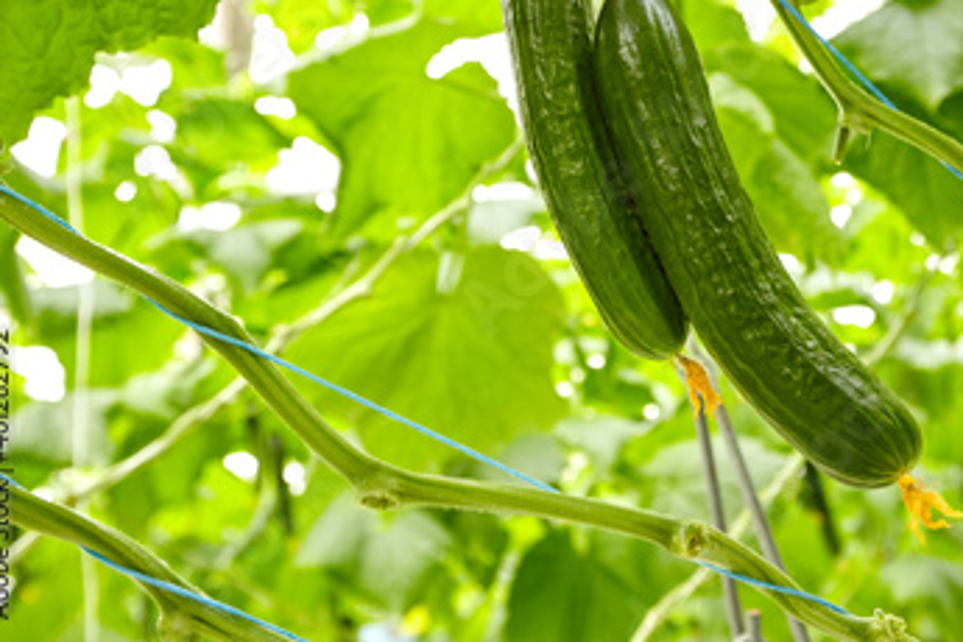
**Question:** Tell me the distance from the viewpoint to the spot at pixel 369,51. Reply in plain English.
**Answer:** The spot at pixel 369,51 sits 38.5 inches from the camera.

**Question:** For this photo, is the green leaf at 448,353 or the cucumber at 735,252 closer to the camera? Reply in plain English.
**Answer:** Comparing the green leaf at 448,353 with the cucumber at 735,252, the nearer to the camera is the cucumber.

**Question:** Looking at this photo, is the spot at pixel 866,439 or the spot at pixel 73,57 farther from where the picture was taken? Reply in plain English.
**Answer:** Depth comparison of the spot at pixel 866,439 and the spot at pixel 73,57: the farther is the spot at pixel 73,57.

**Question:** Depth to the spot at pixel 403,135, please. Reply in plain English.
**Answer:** The photo places the spot at pixel 403,135 at a depth of 40.0 inches.

